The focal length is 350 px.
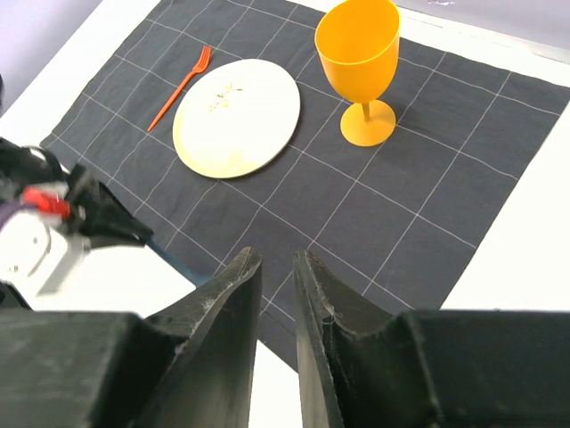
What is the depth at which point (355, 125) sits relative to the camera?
19.10 inches

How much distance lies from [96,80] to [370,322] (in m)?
0.767

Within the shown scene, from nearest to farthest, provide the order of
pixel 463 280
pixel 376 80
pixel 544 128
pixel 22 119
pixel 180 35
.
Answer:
pixel 376 80
pixel 463 280
pixel 544 128
pixel 180 35
pixel 22 119

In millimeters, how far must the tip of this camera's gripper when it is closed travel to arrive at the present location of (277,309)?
301

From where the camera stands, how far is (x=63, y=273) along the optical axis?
223 mm

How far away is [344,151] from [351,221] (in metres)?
0.102

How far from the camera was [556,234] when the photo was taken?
1.230 ft

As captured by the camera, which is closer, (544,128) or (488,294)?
(488,294)

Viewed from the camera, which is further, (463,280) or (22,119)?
(22,119)

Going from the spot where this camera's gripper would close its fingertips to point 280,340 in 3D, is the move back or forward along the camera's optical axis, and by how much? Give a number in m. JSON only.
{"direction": "forward", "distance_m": 0.270}

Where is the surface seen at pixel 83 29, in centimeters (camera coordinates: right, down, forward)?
(-43.5, -39.5, 75.4)

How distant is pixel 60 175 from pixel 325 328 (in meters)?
0.291

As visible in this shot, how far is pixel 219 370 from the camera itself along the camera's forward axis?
4.9 cm

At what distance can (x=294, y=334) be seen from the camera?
1.367 ft

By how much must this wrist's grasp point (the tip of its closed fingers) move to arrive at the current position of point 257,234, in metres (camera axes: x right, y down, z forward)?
(-0.031, 0.012, 0.324)

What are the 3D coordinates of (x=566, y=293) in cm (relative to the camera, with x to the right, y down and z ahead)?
(29.2, 8.5, 35.5)

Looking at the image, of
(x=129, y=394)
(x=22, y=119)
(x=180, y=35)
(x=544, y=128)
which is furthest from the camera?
(x=22, y=119)

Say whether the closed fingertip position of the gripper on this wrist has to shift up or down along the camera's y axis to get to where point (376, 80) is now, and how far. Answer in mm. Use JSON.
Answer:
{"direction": "up", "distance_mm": 151}

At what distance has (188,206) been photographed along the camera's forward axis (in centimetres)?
51.9

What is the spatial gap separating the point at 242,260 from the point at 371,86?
0.991ft

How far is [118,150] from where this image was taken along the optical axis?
0.598 m

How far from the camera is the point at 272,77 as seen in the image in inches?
21.53

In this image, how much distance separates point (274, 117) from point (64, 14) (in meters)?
0.613

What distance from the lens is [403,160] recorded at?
0.450 metres

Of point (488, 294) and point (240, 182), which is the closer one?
point (488, 294)

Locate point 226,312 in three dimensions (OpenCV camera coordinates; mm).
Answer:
(-13, 23, 78)
